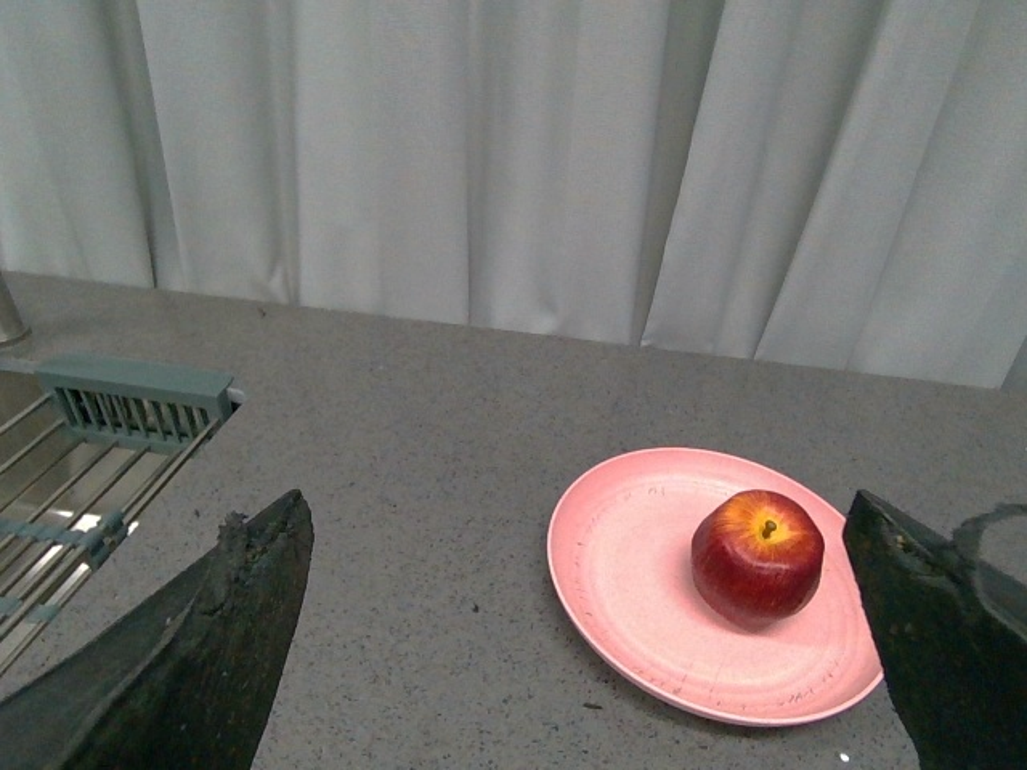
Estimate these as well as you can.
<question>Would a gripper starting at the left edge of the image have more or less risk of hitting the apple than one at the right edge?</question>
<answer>less</answer>
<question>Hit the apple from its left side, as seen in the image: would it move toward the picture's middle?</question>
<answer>no</answer>
